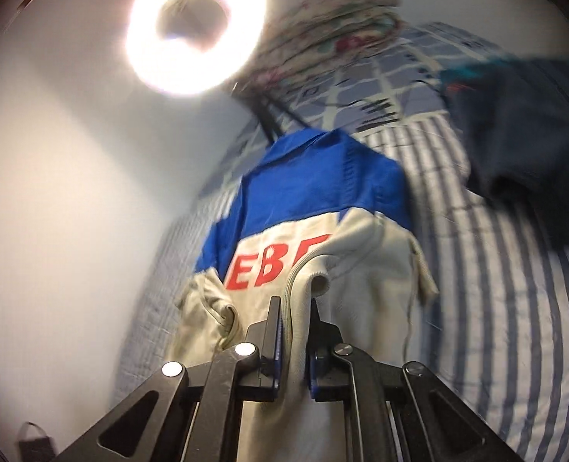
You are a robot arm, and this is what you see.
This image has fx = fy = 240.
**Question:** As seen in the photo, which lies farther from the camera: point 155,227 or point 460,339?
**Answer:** point 155,227

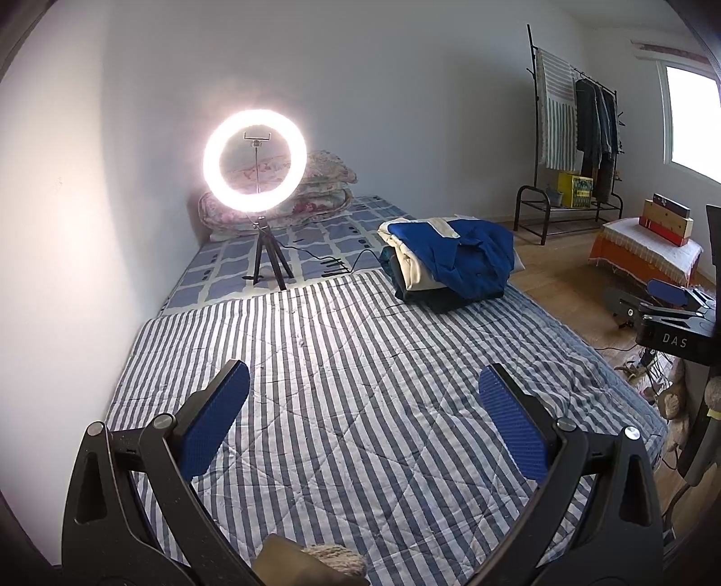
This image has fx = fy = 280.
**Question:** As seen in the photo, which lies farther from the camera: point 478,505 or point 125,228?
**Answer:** point 125,228

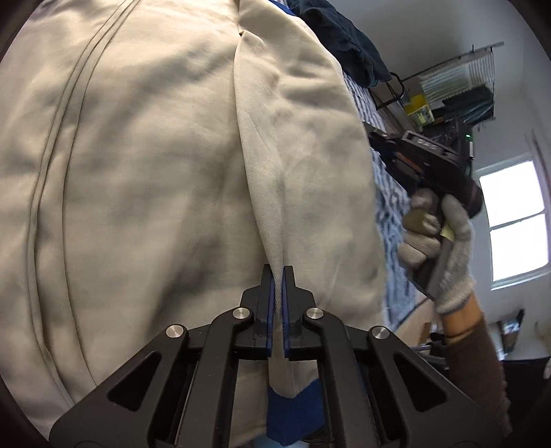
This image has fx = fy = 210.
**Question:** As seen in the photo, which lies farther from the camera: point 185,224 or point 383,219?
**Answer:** point 383,219

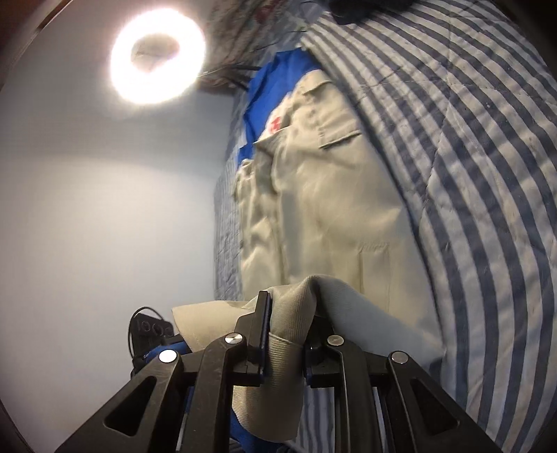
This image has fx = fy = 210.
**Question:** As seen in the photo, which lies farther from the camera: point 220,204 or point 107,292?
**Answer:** point 220,204

